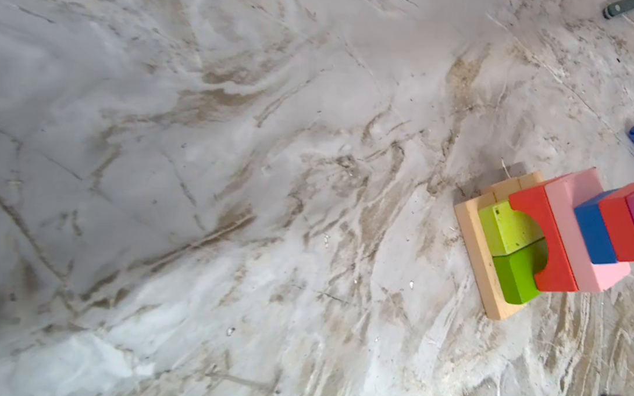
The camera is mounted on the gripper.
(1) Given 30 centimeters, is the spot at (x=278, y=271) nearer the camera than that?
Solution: yep
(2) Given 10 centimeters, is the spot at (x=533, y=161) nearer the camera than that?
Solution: nope
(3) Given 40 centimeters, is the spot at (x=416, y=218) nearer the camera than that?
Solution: yep
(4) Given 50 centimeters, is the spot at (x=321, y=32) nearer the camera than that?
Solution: yep
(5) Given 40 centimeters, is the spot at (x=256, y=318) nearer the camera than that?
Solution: yep
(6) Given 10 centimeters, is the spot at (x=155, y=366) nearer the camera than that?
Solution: nope
